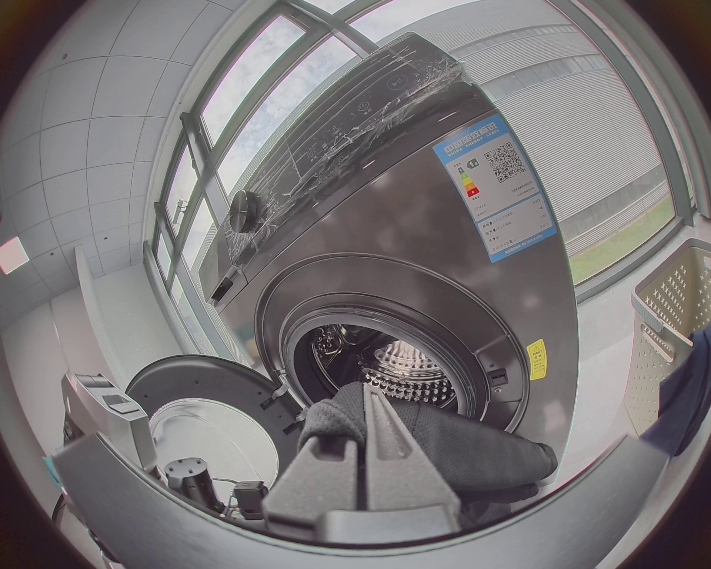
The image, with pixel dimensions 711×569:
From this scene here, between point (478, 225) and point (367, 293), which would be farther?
point (367, 293)

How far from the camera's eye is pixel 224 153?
1205mm

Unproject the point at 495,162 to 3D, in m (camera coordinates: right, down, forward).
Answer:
(0.111, -0.097, 0.116)

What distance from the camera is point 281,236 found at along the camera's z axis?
0.226 m

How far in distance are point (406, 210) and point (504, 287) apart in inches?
4.43

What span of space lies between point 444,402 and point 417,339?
23.9 centimetres

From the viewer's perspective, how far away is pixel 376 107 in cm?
13.0

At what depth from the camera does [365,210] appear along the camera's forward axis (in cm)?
17.5

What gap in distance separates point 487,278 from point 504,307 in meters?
0.034

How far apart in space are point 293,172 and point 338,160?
0.058 meters

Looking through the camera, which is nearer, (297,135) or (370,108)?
(370,108)

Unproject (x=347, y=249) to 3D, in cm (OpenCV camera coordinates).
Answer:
(-0.8, -3.5, 19.9)

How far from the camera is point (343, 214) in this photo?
0.610 ft

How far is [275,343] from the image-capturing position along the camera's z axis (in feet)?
1.110

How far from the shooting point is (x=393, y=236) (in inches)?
6.87

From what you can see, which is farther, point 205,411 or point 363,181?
point 205,411

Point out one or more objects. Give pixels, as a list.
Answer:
- black garment [474,451]

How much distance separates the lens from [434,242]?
16.1 cm
